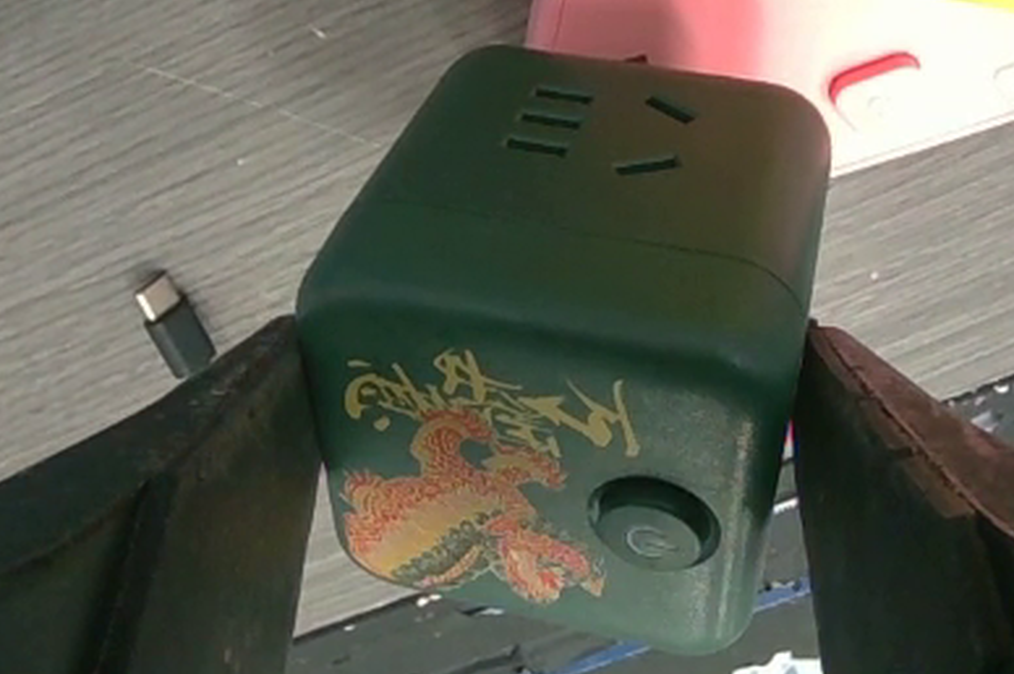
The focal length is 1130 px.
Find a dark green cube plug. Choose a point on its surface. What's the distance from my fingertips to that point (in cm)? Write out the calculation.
Where the fingertips would meet: at (550, 344), depth ≈ 14.9 cm
Dark green cube plug: at (557, 280), depth ≈ 12.0 cm
Forward = object depth - fingertip depth = 12.0 - 14.9 = -2.9 cm
Right of the fingertips ≈ 0.1 cm
Down from the fingertips ≈ -1.0 cm
Distance = √(forward² + right² + down²) = √((-2.9)² + 0.1² + (-1.0)²) = 3.1 cm
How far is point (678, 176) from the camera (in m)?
0.14
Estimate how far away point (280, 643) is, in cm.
12.7
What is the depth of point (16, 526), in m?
0.08
